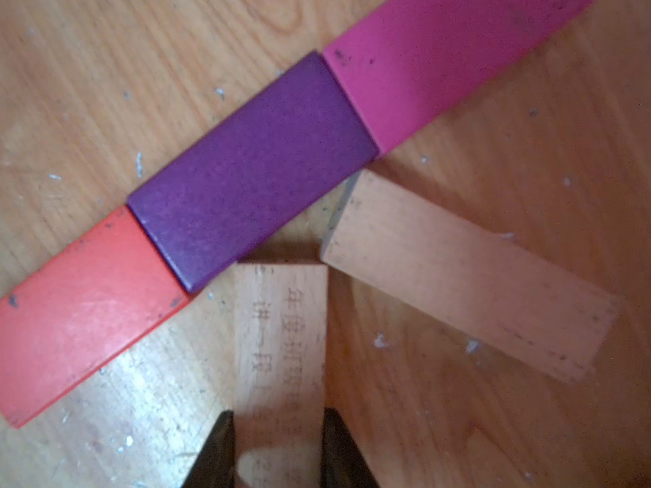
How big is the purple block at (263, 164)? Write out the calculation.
Real size ≈ 5.9 cm
Opposite edges: (156, 245), (348, 101)
Apparent size = √((348 − 156)² + (245 − 101)²) = 240 px
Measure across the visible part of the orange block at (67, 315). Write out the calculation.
Real size ≈ 2.9 cm
Opposite edges: (35, 272), (103, 364)
Apparent size = √((103 − 35)² + (364 − 272)²) = 114 px
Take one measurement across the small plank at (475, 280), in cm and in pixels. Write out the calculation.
Real size ≈ 7.6 cm
Opposite edges: (336, 211), (601, 343)
Apparent size = √((601 − 336)² + (343 − 211)²) = 296 px
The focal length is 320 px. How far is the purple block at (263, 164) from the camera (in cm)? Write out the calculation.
Distance from the camera = focal length × real size / apparent size = 320 × 5.9 / 240 = 7.9 cm
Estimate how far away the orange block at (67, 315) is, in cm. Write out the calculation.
Distance from the camera = focal length × real size / apparent size = 320 × 2.9 / 114 = 8.1 cm
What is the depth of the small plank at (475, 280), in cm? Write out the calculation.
Distance from the camera = focal length × real size / apparent size = 320 × 7.6 / 296 = 8.2 cm
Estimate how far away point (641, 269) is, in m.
0.093
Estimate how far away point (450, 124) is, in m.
0.091
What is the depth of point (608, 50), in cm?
8.8
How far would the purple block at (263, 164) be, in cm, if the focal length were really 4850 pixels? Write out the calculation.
Distance from the camera = focal length × real size / apparent size = 4850 × 5.9 / 240 = 119.2 cm
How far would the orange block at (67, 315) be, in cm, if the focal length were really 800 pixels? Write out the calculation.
Distance from the camera = focal length × real size / apparent size = 800 × 2.9 / 114 = 20.4 cm
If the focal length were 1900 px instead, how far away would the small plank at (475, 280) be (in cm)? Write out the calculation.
Distance from the camera = focal length × real size / apparent size = 1900 × 7.6 / 296 = 48.8 cm
